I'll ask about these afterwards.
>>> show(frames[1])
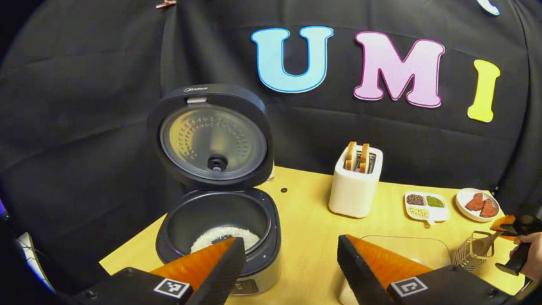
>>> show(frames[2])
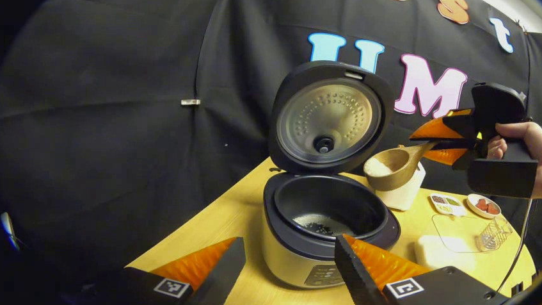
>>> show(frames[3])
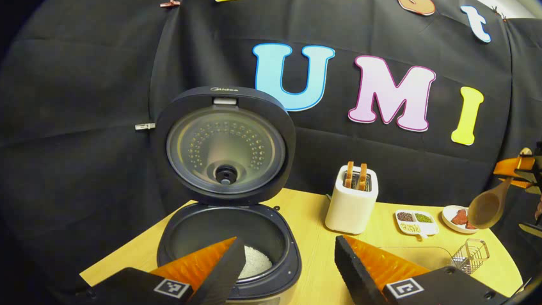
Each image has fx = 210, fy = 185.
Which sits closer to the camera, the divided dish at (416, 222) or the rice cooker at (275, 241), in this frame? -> the rice cooker
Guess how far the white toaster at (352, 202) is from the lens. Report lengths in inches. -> roughly 19.0 inches
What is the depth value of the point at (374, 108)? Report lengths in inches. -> roughly 26.7 inches
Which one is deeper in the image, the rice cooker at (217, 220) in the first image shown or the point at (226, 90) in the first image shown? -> the rice cooker at (217, 220) in the first image shown
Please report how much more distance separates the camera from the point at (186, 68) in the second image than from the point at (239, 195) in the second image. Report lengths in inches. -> roughly 7.8 inches
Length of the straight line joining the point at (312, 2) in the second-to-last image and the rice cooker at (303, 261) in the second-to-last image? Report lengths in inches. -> roughly 40.5 inches
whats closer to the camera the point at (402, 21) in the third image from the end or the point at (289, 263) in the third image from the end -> the point at (289, 263) in the third image from the end
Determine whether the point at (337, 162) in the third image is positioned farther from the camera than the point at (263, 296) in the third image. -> yes
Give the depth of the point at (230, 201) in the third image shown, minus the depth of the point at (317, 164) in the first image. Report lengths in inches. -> -17.1 inches
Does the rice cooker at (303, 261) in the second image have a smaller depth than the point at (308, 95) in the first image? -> yes
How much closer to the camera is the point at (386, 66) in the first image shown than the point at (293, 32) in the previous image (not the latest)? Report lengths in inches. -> 6.6 inches
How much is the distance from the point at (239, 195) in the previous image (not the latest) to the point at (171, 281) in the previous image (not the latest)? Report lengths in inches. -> roughly 19.5 inches
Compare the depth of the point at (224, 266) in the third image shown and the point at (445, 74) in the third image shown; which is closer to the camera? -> the point at (224, 266) in the third image shown
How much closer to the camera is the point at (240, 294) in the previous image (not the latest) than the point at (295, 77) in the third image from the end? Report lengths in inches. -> 18.2 inches
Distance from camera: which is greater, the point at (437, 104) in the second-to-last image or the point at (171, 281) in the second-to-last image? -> the point at (437, 104) in the second-to-last image
